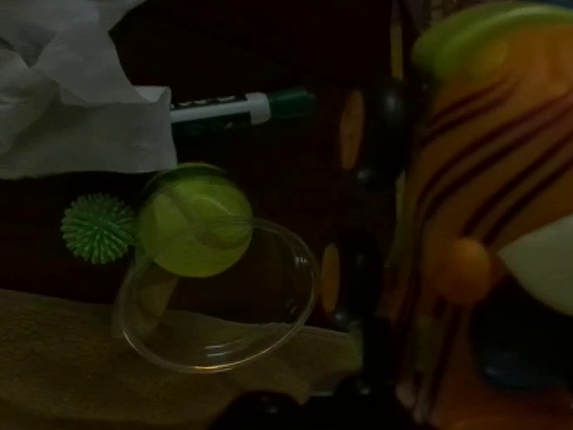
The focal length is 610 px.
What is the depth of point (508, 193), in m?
0.130
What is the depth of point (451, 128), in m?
0.135
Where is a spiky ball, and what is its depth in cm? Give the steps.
Pixel: (99, 228)
Edges: (97, 193), (97, 264)
Size in pixels = 264 − 193 = 71 px
Actual size ≈ 3.8 cm
Depth = focal length × actual size / size in pixels = 610 × 3.8 / 71 = 32.6 cm
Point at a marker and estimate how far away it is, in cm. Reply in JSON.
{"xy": [223, 113], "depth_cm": 33.0}
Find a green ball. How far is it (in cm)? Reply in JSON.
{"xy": [198, 231], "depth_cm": 31.3}
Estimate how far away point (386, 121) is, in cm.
14.3
